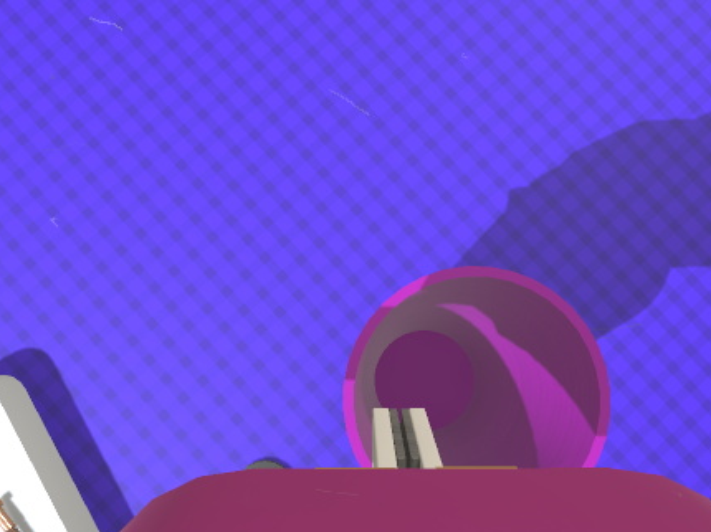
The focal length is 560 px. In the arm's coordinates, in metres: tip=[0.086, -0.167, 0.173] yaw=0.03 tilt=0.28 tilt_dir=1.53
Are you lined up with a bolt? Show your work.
Bolt: at (9, 527)
Spot straight below the gripper: (376, 409)
Offset right in the picture ≈ -0.166 m
Offset up in the picture ≈ -0.055 m
Picture right, in the arm's axes = (cos(yaw), sin(yaw)) = (cos(0.03), sin(0.03)) = (1.000, 0.030)
Picture up, in the arm's axes = (-sin(yaw), cos(yaw)) = (-0.030, 1.000)
Move = offset right × picture right + offset up × picture up = -0.166 × (1.000, 0.030) + (-0.055) × (-0.030, 1.000) = (-0.164, -0.060) m
New position = tip + move = (0.086, -0.167) + (-0.164, -0.060) = (-0.078, -0.227) m
Distance to move = √((-0.164)² + (-0.060)²) = 0.175 m
Lined up (within 0.02 m)? 0.175 ≥ 0.02, so no
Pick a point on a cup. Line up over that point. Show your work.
Cup: at (483, 372)
Spot straight below the gripper: (376, 409)
Offset right in the picture ≈ 0.048 m
Offset up in the picture ≈ 0.015 m
Picture right, in the arm's axes = (cos(yaw), sin(yaw)) = (cos(0.03), sin(0.03)) = (1.000, 0.030)
Picture up, in the arm's axes = (-sin(yaw), cos(yaw)) = (-0.030, 1.000)
Move = offset right × picture right + offset up × picture up = 0.048 × (1.000, 0.030) + 0.015 × (-0.030, 1.000) = (0.048, 0.016) m
New position = tip + move = (0.086, -0.167) + (0.048, 0.016) = (0.134, -0.151) m
Distance to move = √(0.048² + 0.016²) = 0.051 m
Lined up before moving (within 0.02 m)? 0.051 ≥ 0.02, so no
